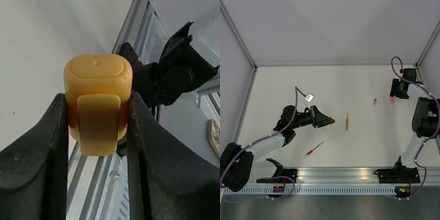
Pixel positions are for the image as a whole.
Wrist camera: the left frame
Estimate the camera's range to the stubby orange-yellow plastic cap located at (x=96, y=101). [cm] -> ~13 cm
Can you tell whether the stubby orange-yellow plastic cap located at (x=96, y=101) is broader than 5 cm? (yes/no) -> no
